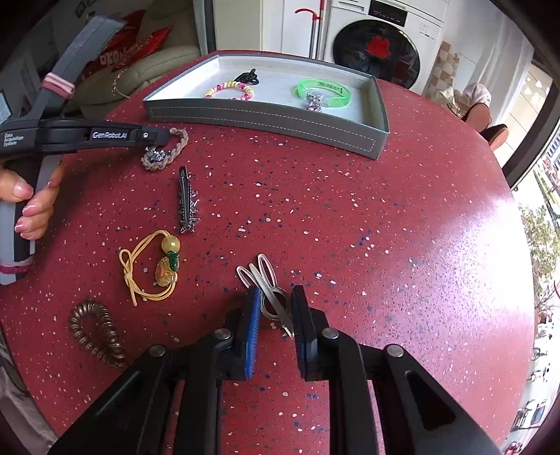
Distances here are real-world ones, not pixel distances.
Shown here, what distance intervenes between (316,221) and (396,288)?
0.258ft

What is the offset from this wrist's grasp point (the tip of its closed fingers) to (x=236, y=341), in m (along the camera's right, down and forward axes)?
(-0.015, 0.001, -0.058)

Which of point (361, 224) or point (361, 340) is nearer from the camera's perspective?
point (361, 340)

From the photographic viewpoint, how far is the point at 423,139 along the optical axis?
23.3cm

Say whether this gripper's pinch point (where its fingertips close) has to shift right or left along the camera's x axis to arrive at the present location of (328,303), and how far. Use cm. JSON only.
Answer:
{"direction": "right", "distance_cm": 3.4}

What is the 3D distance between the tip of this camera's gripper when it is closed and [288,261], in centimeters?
2.7

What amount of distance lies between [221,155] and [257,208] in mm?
74

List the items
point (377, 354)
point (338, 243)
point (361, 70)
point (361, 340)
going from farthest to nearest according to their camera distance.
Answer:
1. point (361, 70)
2. point (338, 243)
3. point (361, 340)
4. point (377, 354)

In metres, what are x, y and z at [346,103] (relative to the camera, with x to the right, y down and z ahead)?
(0.097, -0.182, 0.237)

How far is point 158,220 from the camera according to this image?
0.156m

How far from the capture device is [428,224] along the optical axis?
16.2cm

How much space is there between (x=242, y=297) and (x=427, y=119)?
1.347 feet

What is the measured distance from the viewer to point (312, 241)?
0.151 m

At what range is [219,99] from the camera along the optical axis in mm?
181

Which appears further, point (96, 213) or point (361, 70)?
point (361, 70)

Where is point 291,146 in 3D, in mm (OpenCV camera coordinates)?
(17, -91, 198)

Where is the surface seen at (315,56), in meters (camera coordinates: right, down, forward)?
(0.214, -0.945, 0.801)

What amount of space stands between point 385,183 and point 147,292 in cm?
22.1

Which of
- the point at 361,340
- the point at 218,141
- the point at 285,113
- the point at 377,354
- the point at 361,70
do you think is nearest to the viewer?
the point at 377,354

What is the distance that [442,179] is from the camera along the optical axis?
19.5 cm

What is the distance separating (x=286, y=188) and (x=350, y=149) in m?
0.086

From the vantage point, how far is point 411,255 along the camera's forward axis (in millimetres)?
148

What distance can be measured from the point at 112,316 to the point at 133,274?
38 mm

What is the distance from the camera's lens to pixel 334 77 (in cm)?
28.3

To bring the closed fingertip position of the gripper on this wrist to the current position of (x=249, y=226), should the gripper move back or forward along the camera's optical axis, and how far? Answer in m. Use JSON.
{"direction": "forward", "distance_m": 0.026}

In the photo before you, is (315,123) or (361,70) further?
(361,70)

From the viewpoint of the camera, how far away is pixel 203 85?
0.900ft
